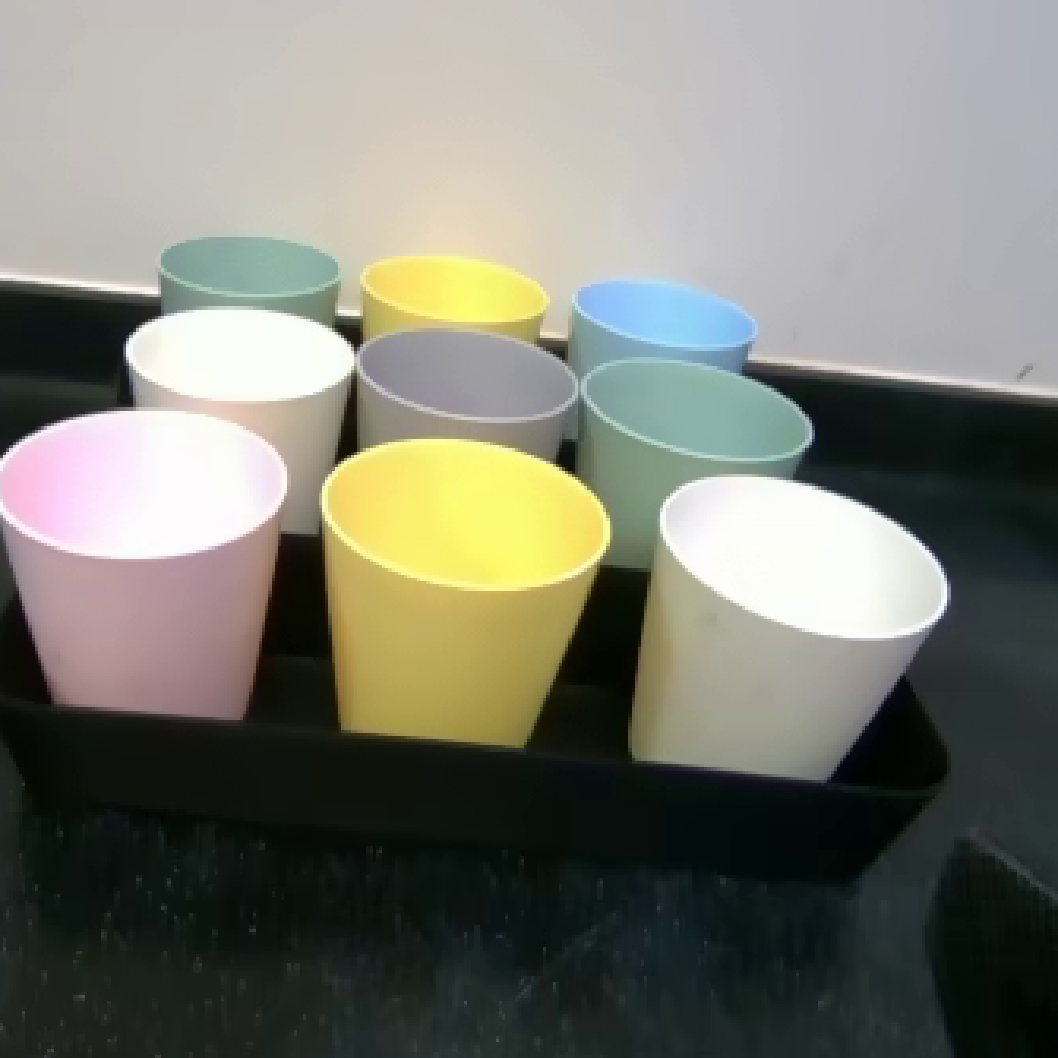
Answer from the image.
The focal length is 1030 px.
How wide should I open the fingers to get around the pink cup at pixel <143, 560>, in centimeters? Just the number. 6.5
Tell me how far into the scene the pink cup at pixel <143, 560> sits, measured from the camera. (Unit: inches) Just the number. 9.4
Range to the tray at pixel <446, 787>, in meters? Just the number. 0.268
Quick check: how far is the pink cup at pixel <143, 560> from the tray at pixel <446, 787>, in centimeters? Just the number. 9.8
